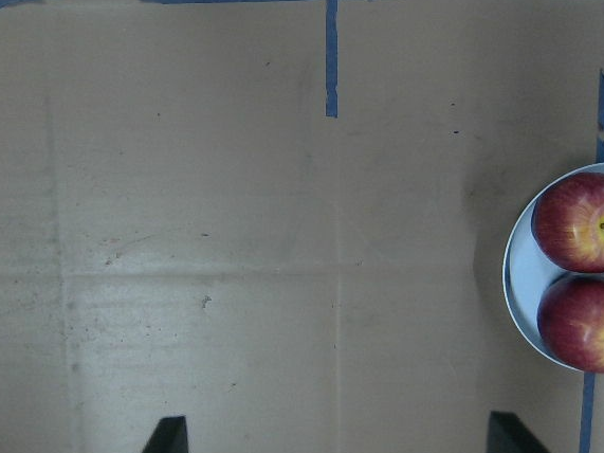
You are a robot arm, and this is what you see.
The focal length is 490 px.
What's the hand-relative offset to the apple @ (584, 214)? Round it.

Right by 0.20 m, then up by 0.06 m, then forward by 0.21 m.

Measured only along the gripper's pointing direction, how far away from the fingertips is the plate @ (530, 272)? Round it.

0.27 m.

Tell me the sideways offset of the plate @ (530, 272) relative to the end effector. Round it.

Right by 0.19 m.

